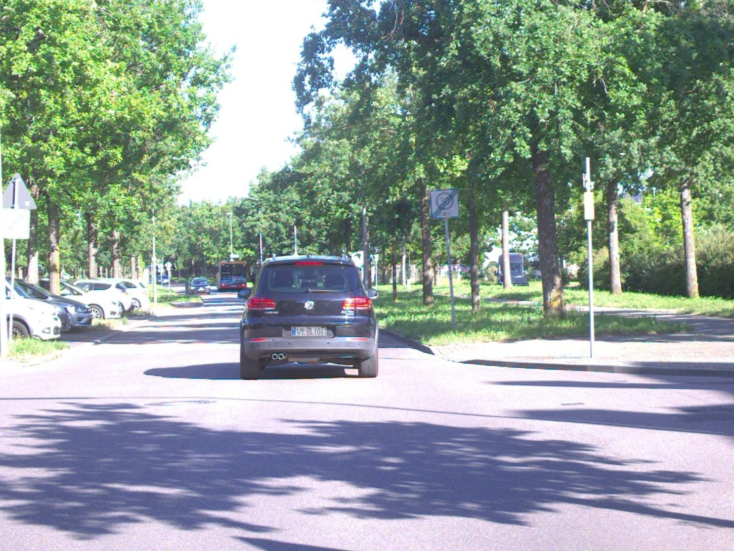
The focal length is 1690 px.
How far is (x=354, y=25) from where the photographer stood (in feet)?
116

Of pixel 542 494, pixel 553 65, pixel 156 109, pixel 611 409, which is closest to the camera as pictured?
pixel 542 494

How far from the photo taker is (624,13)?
35262 mm

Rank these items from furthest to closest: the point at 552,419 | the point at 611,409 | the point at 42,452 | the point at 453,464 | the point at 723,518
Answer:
the point at 611,409 → the point at 552,419 → the point at 42,452 → the point at 453,464 → the point at 723,518

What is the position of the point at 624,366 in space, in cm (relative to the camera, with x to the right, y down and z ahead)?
(362, 127, 2378)

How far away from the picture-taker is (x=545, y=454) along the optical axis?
12605 millimetres

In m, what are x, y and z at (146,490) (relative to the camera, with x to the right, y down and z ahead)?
(-1.43, 1.38, 10.96)

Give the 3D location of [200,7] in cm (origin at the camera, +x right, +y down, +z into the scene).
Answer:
(-483, -772, 4928)

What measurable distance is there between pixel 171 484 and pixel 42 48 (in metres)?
23.0

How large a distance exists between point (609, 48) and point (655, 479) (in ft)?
66.0

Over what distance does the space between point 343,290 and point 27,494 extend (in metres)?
10.7

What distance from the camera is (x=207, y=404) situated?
698 inches

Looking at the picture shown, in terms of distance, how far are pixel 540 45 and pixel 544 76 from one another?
1.20 metres

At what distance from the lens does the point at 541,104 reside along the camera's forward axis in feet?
98.0

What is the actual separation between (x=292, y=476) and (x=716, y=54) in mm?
22989

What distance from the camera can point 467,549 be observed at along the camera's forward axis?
28.6 ft

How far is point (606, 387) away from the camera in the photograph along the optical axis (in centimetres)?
1971

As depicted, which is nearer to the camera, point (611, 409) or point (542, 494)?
point (542, 494)

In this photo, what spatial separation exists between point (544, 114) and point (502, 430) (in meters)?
18.4

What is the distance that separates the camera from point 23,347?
32.3m

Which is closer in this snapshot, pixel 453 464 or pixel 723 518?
pixel 723 518

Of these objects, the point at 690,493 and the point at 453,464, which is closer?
the point at 690,493

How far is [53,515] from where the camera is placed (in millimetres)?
10154
